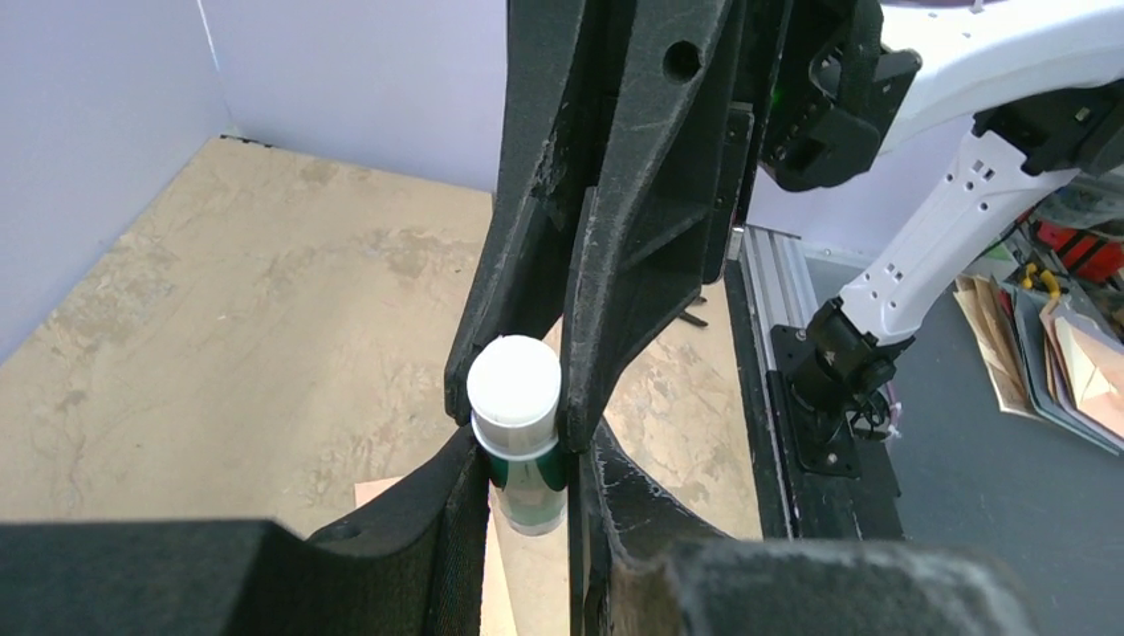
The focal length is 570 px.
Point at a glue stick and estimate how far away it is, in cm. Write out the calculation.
Location: (513, 383)
Opposite edges: (475, 438), (555, 434)
Apparent size = sqrt((555 - 475)^2 + (438 - 434)^2) = 80 px
Actual size ≈ 1.4 cm
Depth = focal length * actual size / apparent size = 570 * 1.4 / 80 = 10.0 cm
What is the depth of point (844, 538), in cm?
55.0
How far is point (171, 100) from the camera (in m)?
0.663
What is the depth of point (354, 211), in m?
0.712
